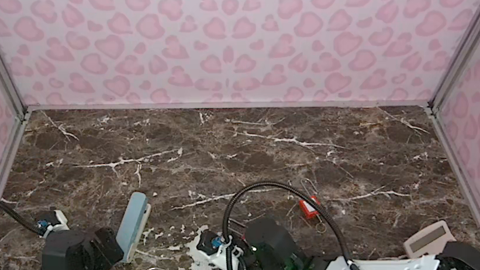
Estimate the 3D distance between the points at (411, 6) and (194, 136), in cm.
61.5
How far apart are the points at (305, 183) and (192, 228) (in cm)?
29.4
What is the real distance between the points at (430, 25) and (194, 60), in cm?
59.2
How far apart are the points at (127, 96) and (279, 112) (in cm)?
43.3
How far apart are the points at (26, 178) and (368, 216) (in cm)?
82.7
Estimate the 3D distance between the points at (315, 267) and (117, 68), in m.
0.746
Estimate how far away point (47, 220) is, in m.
0.746
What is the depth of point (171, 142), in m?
1.155
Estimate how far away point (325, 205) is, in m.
1.022
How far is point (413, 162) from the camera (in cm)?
110.4
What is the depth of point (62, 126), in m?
1.191
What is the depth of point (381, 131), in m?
1.170
